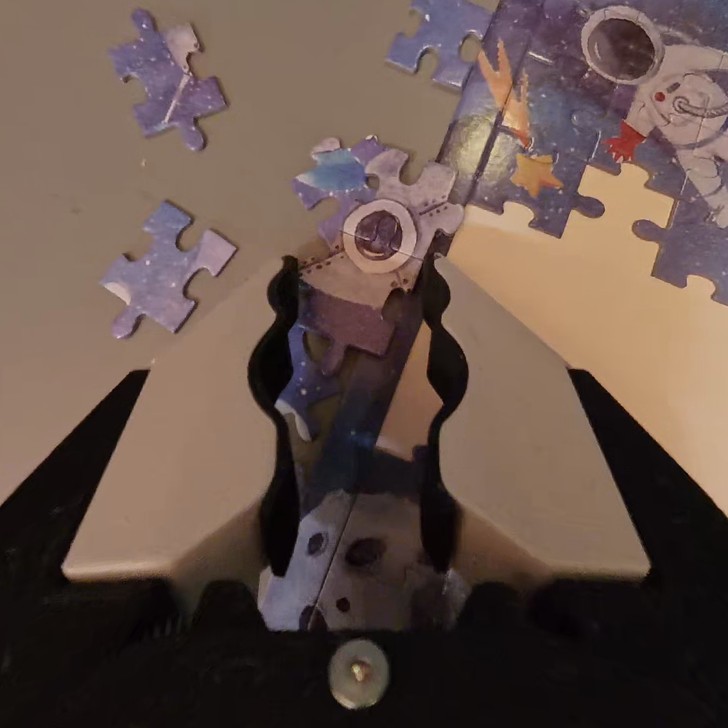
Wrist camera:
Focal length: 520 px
For the spot at (675, 7) versus the spot at (268, 545), the deeper object is the spot at (675, 7).
The grey table at (18, 171) is more remote from the camera than the spot at (126, 595) by 0.090 m.
Checking the round porthole at (382, 232) against the spot at (470, 388), the one with less depth is the spot at (470, 388).
The estimated distance from the round porthole at (382, 232) to the grey table at (18, 171) is 0.112 m.
The range from the camera to the spot at (586, 390) is 0.091 m.
The camera is separated from the spot at (415, 344) by 0.157 m.
From where the picture was taken, the spot at (506, 240) is about 0.160 m away.
distance from the spot at (268, 545) to the spot at (126, 595) is roughly 0.018 m
